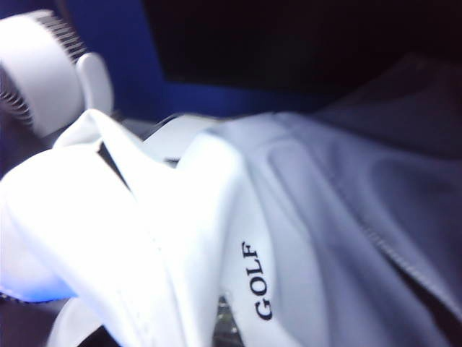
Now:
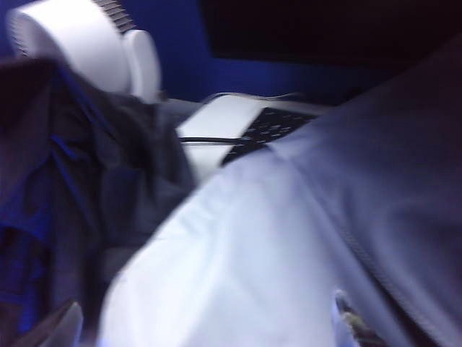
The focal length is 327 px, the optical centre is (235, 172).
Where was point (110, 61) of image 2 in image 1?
[60, 85]
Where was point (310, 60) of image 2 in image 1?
[259, 86]
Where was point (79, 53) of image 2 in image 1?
[28, 76]
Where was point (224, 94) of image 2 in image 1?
[179, 116]
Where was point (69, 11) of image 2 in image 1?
[18, 35]
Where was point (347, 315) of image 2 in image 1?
on the gripper
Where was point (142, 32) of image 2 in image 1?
[95, 55]
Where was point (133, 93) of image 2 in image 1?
hidden
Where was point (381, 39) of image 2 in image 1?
[321, 69]
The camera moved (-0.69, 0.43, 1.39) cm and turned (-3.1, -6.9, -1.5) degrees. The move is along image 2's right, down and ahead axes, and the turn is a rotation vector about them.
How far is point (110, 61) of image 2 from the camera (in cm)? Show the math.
In image 1: (60, 85)
Lens distortion: small
Without the rotation = (60, 85) rotated by (3.1, 6.9, 1.5) degrees = (108, 67)
Disparity in y = 67 - 61 = 6 px, too small to triangulate
Depth by eye ≈ 54.6 cm
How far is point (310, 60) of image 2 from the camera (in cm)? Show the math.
In image 1: (259, 86)
Lens distortion: small
Without the rotation = (259, 86) rotated by (3.1, 6.9, 1.5) degrees = (302, 66)
Disparity in x = 302 - 310 = -8 px, too small to triangulate
Depth by eye ≈ 45.1 cm
